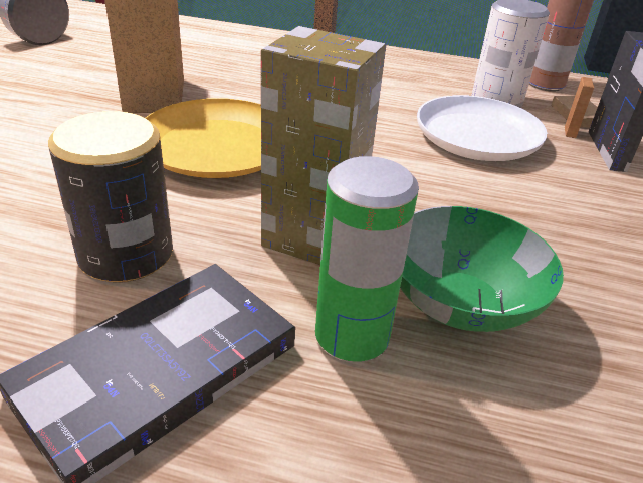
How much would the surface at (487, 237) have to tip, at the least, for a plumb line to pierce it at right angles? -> 58°.
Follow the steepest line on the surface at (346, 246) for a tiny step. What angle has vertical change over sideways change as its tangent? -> 90°.
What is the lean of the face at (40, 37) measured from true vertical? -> 1°.
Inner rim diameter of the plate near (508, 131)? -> 0.141 m.
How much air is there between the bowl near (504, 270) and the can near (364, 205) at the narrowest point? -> 0.008 m.
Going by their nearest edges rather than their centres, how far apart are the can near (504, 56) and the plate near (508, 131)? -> 0.008 m.
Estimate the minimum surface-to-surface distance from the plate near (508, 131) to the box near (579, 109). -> 0.037 m.
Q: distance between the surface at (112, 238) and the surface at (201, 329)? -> 0.097 m.
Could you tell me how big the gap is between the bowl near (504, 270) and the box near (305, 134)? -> 0.037 m.
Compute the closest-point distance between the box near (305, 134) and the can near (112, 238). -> 0.072 m.
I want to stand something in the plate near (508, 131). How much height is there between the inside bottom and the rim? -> 0.017 m.
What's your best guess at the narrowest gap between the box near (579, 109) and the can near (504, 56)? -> 0.060 m.
